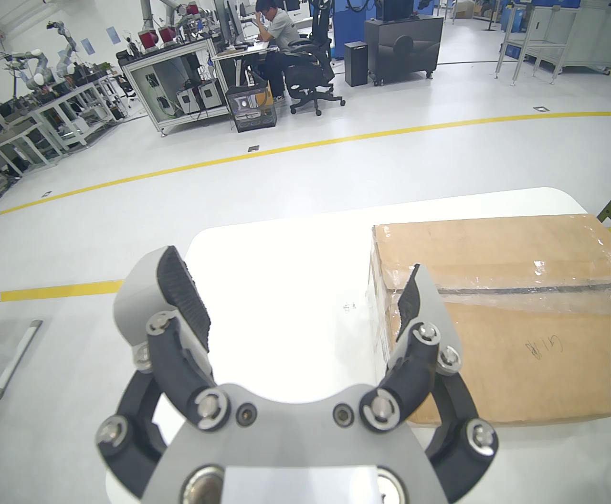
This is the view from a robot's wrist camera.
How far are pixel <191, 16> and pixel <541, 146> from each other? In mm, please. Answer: About 3808 millimeters.
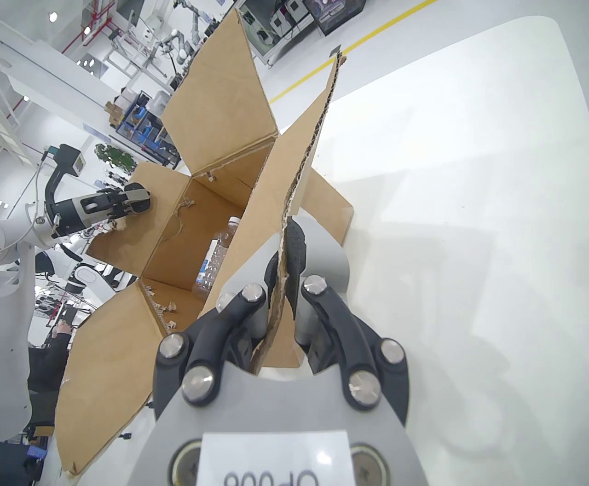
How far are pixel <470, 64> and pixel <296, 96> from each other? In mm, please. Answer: About 2230 millimeters.
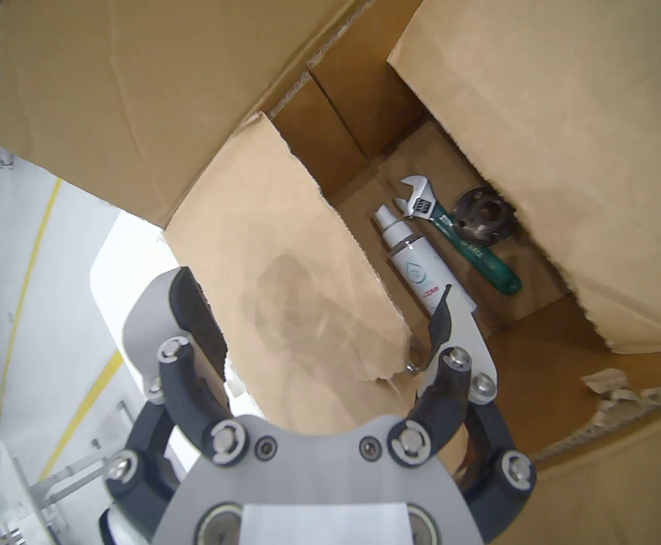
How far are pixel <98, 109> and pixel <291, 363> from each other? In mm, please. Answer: About 187 millimeters.
